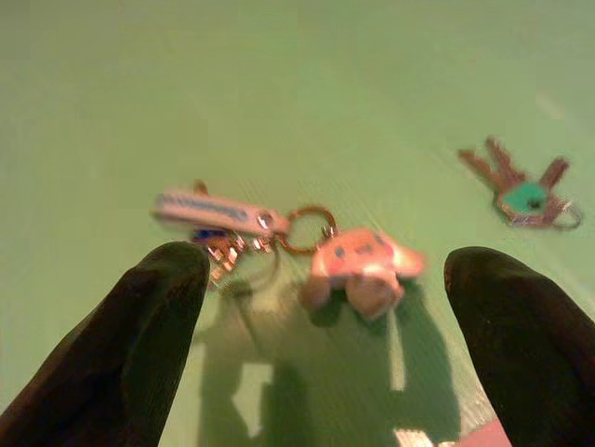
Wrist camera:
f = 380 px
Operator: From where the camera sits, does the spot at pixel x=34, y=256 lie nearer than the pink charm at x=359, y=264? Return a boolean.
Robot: false
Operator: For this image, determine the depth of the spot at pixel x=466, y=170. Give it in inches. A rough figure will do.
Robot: Depth: 7 inches.
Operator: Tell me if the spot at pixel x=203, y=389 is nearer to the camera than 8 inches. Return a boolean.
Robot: true
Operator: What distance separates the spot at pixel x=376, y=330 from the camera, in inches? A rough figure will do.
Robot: Its depth is about 6 inches.
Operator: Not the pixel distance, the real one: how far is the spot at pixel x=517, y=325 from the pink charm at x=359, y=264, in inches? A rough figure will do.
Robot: approx 3 inches
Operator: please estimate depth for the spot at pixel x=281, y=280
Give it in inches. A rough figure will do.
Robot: Approximately 6 inches.
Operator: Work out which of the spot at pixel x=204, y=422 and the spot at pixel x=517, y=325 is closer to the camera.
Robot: The spot at pixel x=517, y=325 is the nearer one.
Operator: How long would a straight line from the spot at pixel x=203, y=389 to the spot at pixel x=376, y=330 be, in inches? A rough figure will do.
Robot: It comes to 3 inches.
